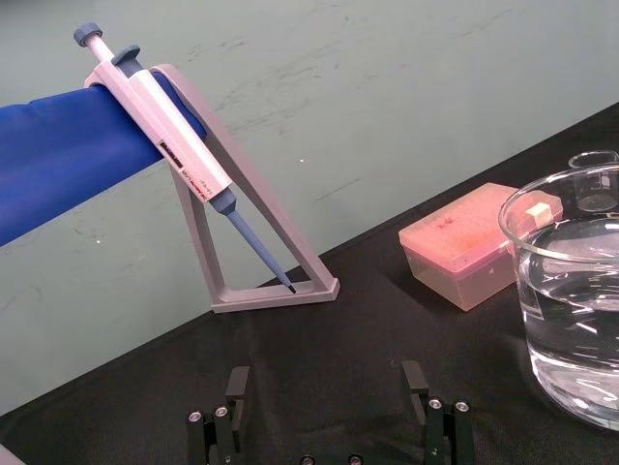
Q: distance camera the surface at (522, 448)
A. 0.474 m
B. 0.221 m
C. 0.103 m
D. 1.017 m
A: B
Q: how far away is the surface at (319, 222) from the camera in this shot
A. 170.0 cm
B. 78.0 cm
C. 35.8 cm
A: B
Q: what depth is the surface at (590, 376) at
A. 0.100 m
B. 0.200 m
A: B
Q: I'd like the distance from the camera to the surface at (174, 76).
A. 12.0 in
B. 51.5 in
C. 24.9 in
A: A
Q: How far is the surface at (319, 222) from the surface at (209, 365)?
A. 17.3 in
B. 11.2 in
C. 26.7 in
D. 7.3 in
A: A
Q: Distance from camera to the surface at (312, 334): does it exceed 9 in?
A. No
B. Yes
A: B
